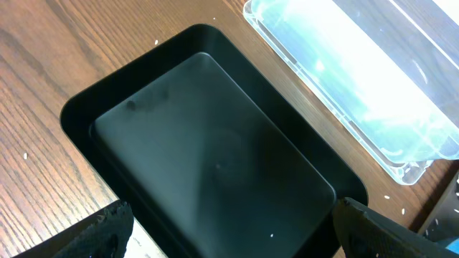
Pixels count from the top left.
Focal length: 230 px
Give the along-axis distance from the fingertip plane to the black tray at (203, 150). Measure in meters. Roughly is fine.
Estimated 0.15 m.
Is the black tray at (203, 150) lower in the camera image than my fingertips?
No.
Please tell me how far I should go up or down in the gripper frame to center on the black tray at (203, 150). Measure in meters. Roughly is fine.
It's 0.06 m down in the gripper's frame.
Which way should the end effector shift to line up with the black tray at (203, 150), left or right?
Left, judging by the image.
